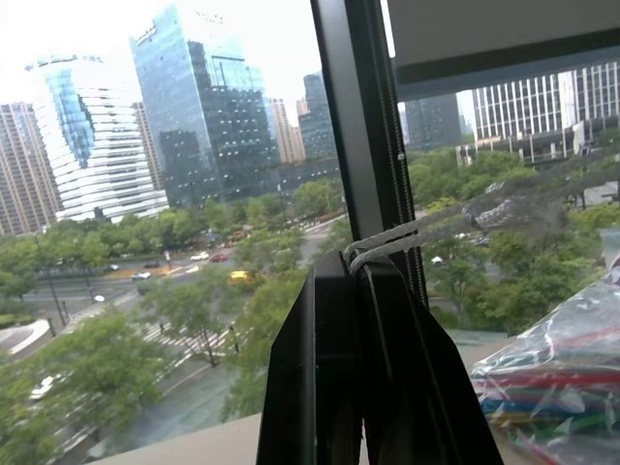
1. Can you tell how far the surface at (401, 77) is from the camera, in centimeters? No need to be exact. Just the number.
66
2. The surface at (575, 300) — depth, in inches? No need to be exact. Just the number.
16
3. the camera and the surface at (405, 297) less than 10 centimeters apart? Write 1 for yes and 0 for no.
1
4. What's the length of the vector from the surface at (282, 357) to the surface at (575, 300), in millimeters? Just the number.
449
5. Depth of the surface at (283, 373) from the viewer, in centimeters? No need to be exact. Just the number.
6
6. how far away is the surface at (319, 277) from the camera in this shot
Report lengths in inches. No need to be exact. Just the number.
3
